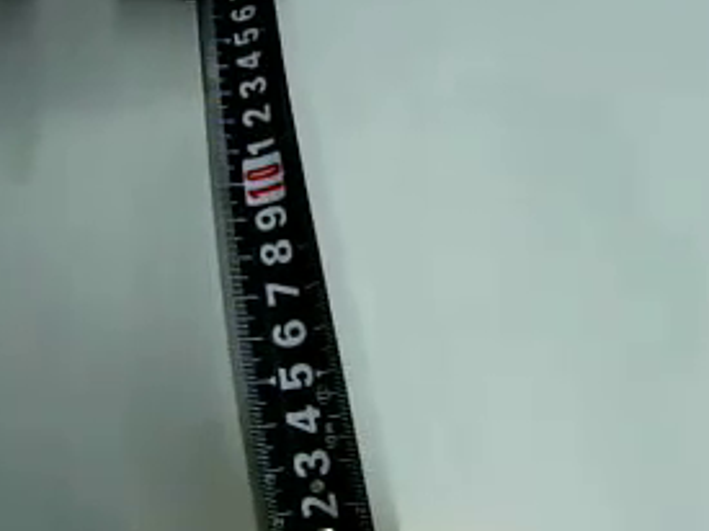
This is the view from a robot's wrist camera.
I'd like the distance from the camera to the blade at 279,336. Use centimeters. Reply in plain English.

The z-distance from the camera to the blade at 279,336 is 12.3 cm.

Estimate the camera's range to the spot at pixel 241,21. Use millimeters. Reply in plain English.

Seen from the camera, the spot at pixel 241,21 lies at a depth of 150 mm.

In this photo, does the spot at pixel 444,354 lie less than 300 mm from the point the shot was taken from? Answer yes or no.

Yes.

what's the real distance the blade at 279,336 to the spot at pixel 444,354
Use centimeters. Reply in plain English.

The vector from the blade at 279,336 to the spot at pixel 444,354 has a length of 4.4 cm.

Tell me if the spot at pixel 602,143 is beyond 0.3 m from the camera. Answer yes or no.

No.

